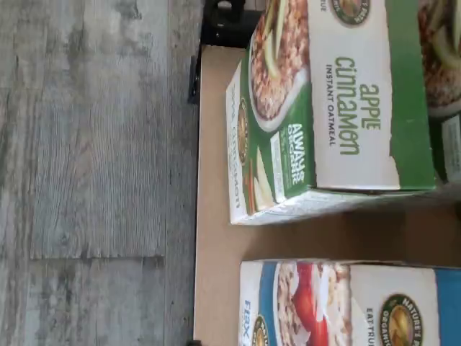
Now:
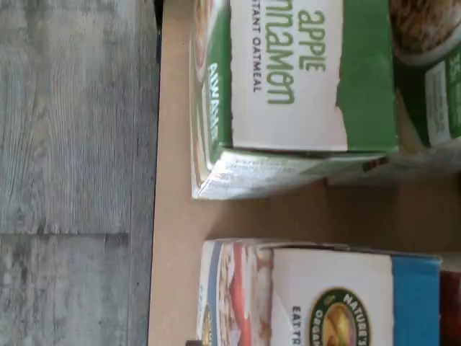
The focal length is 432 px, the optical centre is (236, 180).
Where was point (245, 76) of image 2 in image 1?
[324, 133]
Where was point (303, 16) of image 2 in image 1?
[363, 88]
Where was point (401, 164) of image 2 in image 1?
[420, 195]
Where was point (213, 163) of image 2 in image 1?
[288, 198]
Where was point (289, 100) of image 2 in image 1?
[356, 151]
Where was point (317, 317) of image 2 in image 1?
[384, 316]
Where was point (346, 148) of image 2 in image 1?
[398, 188]
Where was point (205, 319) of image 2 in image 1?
[257, 329]
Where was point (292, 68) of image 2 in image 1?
[357, 127]
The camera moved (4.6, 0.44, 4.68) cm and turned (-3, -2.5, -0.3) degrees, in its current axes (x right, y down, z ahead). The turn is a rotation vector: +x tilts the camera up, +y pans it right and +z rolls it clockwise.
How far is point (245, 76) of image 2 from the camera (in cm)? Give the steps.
Match in image 1: (324, 133)
Lens distortion: small
With the camera's turn undone = (324, 133) rotated by (3, 2.5, 0.3) degrees = (345, 110)
Disparity in x = 345 - 245 = 100 px
Pixels from centre = 345 - 236 = 109 px
Depth = (focal length · move right - pixels from centre · move ahead) / disparity = (432 · 4.6 - 109 · 4.68) / 100 = (1987.2 - 510.12) / 100 = 1477.08 / 100 = 14.8 cm
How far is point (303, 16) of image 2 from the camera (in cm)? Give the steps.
Match in image 1: (363, 88)
Lens distortion: small
With the camera's turn undone = (363, 88) rotated by (3, 2.5, 0.3) degrees = (386, 63)
Disparity in x = 386 - 303 = 83 px
Pixels from centre = 386 - 236 = 150 px
Depth = (focal length · move right - pixels from centre · move ahead) / disparity = (432 · 4.6 - 150 · 4.68) / 83 = (1987.2 - 702) / 83 = 1285.2 / 83 = 15.5 cm
